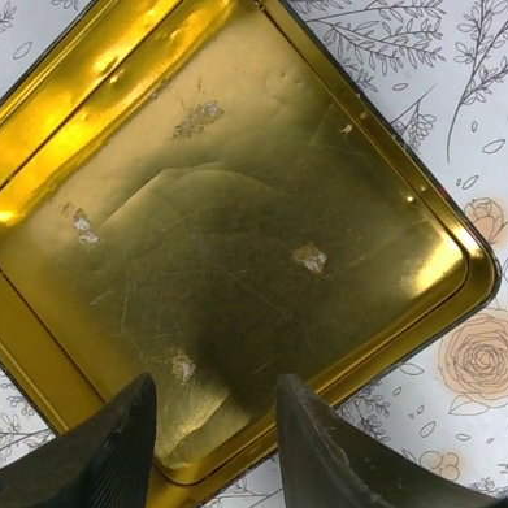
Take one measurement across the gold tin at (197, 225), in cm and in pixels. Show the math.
Physical size: about 18.1 cm
Endpoints: (11, 376), (360, 95)
Size in pixels = sqrt((360 - 11)^2 + (376 - 95)^2) = 448 px
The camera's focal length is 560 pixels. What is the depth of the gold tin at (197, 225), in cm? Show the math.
Depth = focal length * physical size / size in pixels = 560 * 18.1 / 448 = 22.6 cm
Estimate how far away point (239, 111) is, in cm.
23.9
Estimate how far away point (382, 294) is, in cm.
23.6
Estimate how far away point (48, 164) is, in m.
0.258
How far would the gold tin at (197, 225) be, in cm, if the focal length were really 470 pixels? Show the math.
Depth = focal length * physical size / size in pixels = 470 * 18.1 / 448 = 19.0 cm
